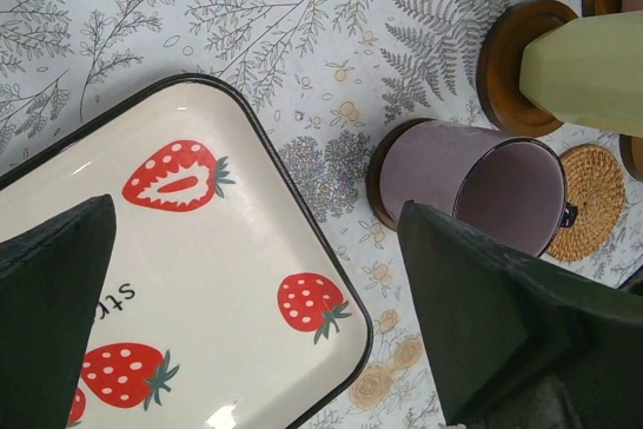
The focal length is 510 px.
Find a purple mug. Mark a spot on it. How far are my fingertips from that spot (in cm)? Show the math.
Where the fingertips would meet: at (257, 215), depth ≈ 14.9 cm
Purple mug: at (514, 210), depth ≈ 34.1 cm
Ahead = object depth − fingertip depth = 34.1 − 14.9 = 19.2 cm
Right of the fingertips ≈ 17.1 cm
Down from the fingertips ≈ 2.1 cm
Total distance = √(ahead² + right² + down²) = √(19.2² + 17.1² + 2.1²) = 25.8 cm
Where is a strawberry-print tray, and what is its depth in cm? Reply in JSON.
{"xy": [230, 347], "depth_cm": 35.5}
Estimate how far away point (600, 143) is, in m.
0.456
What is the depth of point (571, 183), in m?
0.444
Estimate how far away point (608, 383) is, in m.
0.063
